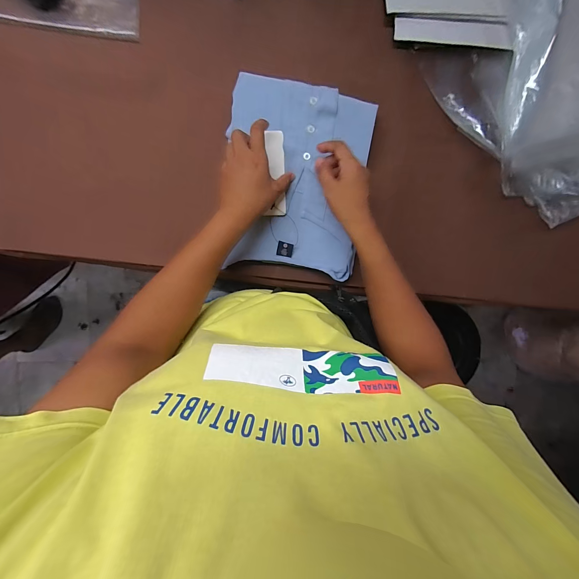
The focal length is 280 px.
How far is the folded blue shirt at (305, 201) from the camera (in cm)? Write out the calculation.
Edge pixels: (308, 83), (280, 263)
Actual size ≈ 28.2 cm
Apparent size = √((308 − 280)² + (263 − 83)²) = 182 px
Depth = focal length × actual size ÷ apparent size = 280 × 28.2 ÷ 182 = 43.4 cm
